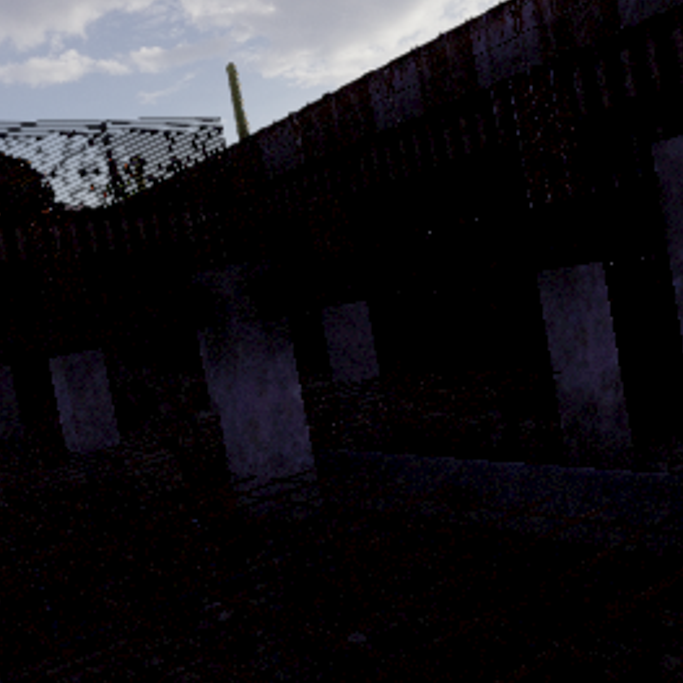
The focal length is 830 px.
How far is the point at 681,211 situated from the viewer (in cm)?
403

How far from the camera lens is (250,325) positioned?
776cm

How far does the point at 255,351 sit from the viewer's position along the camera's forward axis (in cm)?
777

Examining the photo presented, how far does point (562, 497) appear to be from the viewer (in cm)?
757

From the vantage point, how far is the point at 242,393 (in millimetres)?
7726

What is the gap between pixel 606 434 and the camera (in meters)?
10.8
